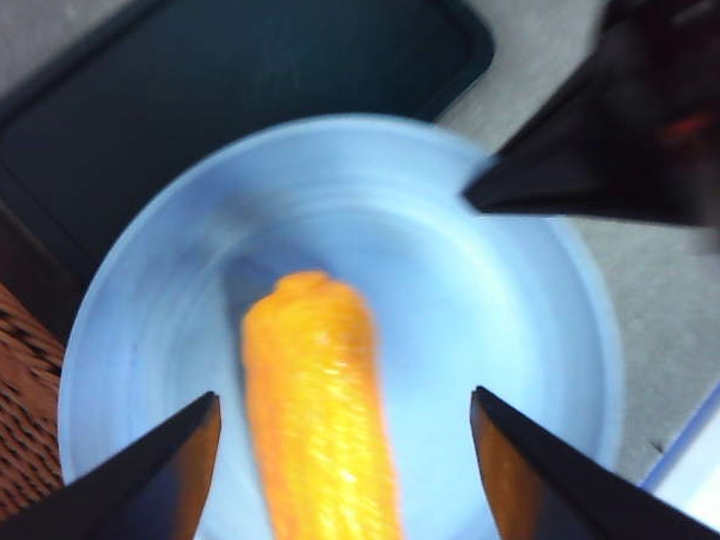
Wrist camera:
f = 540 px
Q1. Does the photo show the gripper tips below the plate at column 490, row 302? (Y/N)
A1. Y

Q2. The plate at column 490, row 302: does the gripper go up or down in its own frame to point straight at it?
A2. down

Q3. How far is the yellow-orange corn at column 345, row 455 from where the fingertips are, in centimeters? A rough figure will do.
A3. 9 centimetres

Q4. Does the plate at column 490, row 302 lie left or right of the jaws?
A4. right

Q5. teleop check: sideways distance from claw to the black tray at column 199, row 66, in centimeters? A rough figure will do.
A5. 9 centimetres to the left

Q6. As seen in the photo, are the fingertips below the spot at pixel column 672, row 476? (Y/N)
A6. N

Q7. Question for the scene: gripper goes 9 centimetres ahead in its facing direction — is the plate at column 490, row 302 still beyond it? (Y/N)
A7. Y

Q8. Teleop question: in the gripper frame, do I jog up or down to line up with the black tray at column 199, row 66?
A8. up

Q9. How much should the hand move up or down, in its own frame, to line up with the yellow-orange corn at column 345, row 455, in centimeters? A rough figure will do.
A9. 7 centimetres down

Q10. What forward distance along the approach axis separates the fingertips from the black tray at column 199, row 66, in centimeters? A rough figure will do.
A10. 23 centimetres

